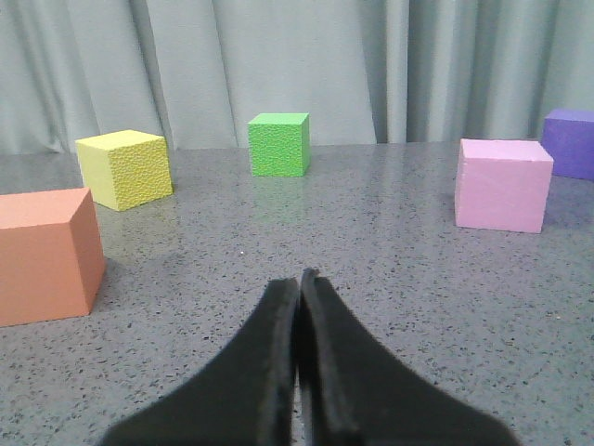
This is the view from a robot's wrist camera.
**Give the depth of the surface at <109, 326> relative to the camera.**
26.6 centimetres

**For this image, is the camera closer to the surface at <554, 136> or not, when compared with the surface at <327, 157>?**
Yep

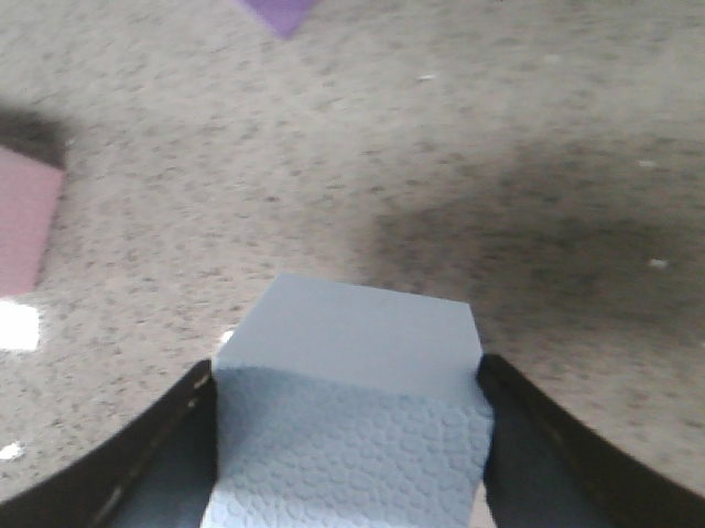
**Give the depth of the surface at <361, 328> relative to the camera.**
12.7 centimetres

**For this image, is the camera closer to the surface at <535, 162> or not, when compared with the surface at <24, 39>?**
Yep

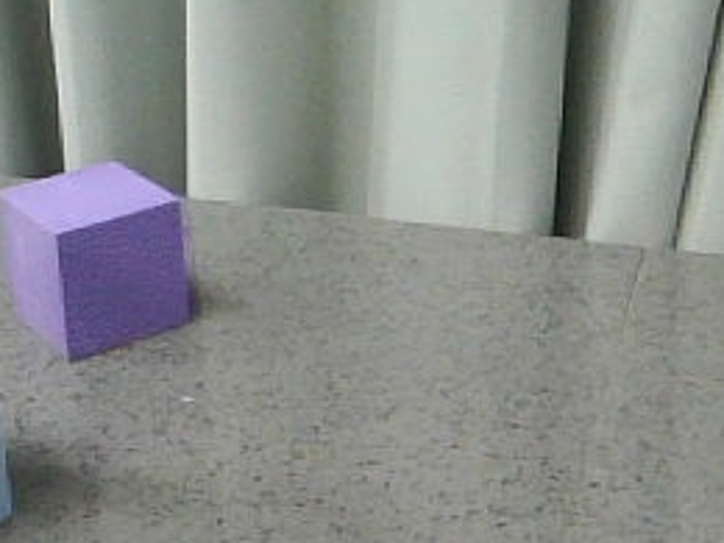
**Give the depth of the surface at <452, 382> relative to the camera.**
55.5 centimetres

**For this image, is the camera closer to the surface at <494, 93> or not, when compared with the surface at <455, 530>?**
Nope

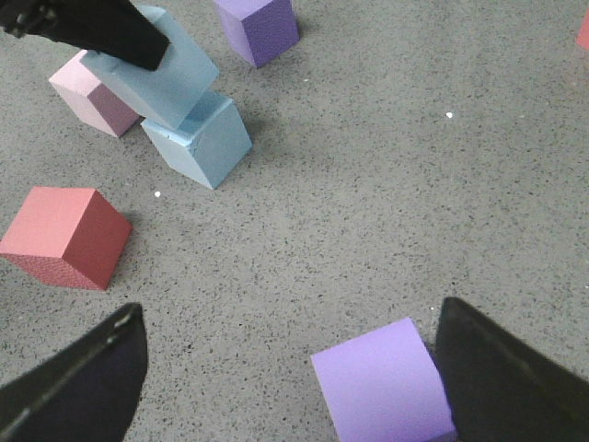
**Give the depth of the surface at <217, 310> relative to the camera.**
34.8 centimetres

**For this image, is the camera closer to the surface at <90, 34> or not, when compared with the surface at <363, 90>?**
Yep

